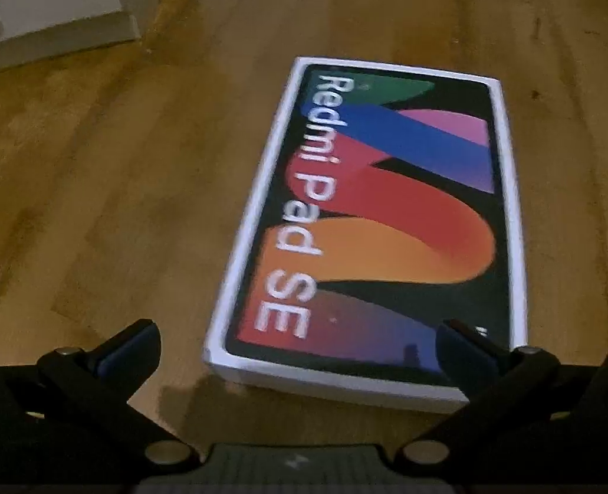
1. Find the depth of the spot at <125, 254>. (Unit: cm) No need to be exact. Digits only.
31
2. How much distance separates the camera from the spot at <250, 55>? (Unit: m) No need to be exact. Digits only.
0.42
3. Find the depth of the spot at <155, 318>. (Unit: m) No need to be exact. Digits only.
0.29
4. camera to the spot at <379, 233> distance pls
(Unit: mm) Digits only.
261
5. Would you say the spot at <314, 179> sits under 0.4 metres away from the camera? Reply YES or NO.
YES.
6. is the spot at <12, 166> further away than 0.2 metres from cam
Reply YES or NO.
YES.
